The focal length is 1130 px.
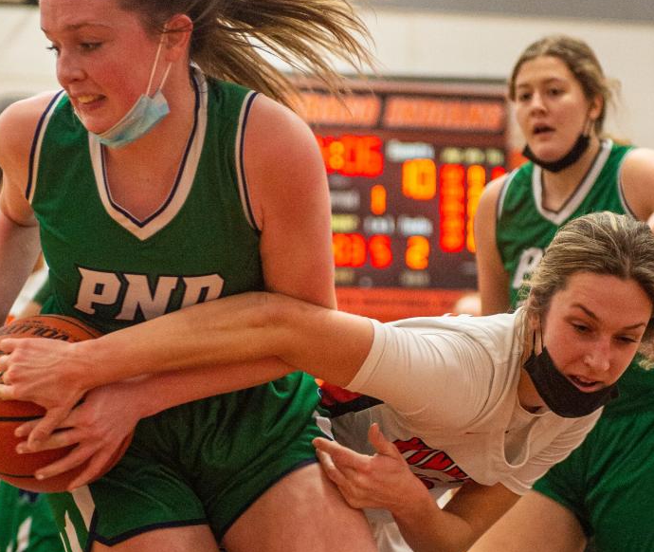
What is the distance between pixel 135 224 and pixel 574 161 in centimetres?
192

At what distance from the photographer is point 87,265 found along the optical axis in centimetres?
238

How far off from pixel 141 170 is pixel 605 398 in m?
1.17

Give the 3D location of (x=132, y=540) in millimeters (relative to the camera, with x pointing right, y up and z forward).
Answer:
(-391, -529, 2280)

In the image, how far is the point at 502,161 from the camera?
6.85m

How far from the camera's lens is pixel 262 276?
8.13 ft

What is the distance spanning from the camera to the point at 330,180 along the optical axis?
6701mm

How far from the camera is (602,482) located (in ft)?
11.6

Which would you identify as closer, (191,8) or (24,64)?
(191,8)

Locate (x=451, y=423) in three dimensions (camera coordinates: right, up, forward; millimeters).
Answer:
(275, -325, 2514)

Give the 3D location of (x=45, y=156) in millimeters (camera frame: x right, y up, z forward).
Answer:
(-595, 252, 2383)

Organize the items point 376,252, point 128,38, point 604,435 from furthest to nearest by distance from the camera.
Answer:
point 376,252
point 604,435
point 128,38

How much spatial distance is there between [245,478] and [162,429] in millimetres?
209

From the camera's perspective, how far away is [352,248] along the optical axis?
6744 millimetres

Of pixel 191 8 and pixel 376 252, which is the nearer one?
pixel 191 8

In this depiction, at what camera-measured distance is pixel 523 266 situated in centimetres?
379

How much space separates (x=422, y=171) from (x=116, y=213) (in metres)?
4.62

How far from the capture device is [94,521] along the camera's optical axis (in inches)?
92.5

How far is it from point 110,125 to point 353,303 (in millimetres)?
4584

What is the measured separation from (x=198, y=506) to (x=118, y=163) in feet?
2.43

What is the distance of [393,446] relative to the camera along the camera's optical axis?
2.56m

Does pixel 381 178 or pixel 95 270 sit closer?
pixel 95 270

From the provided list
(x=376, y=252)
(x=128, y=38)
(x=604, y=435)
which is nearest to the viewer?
(x=128, y=38)
